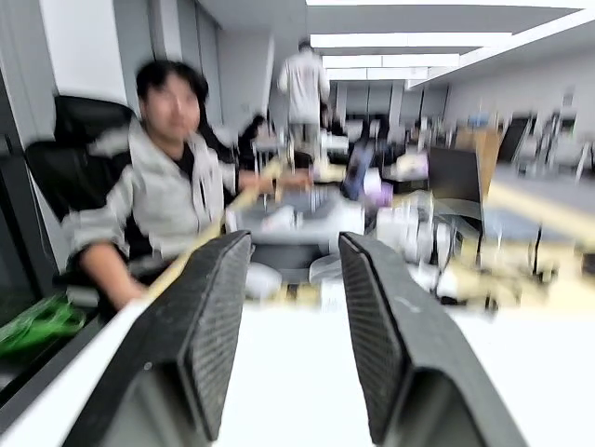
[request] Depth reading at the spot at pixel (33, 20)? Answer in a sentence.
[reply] The spot at pixel (33, 20) lies at roughly 102.4 cm from the camera.
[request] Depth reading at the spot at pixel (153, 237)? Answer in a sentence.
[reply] The spot at pixel (153, 237) lies at roughly 86.9 cm from the camera.
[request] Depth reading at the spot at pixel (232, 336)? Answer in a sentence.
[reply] The spot at pixel (232, 336) lies at roughly 7.5 cm from the camera.
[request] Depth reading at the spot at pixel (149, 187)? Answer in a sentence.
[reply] The spot at pixel (149, 187) lies at roughly 83.3 cm from the camera.
